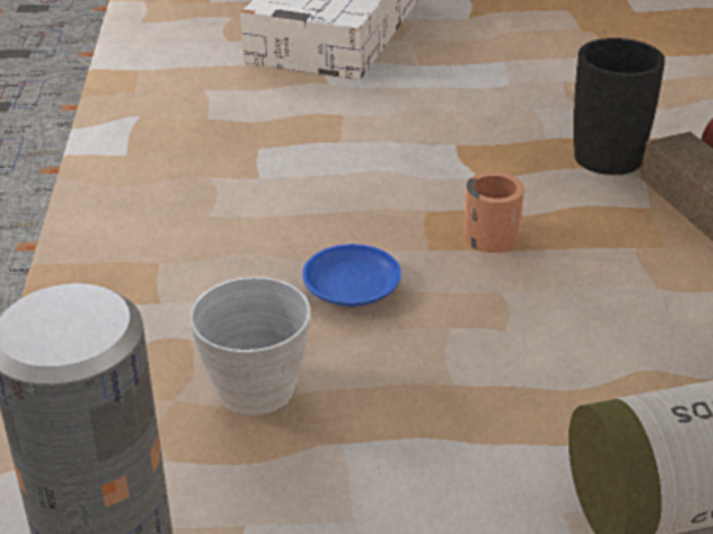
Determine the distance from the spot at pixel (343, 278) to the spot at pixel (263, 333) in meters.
0.077

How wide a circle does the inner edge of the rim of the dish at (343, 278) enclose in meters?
0.050

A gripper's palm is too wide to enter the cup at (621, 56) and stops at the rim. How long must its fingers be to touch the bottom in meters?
0.069

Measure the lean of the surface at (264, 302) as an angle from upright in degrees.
9

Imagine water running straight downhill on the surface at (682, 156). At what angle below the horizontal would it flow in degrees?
1

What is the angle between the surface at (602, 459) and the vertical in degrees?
0

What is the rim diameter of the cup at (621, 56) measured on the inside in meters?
0.046

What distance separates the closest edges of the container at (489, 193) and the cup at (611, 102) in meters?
0.081

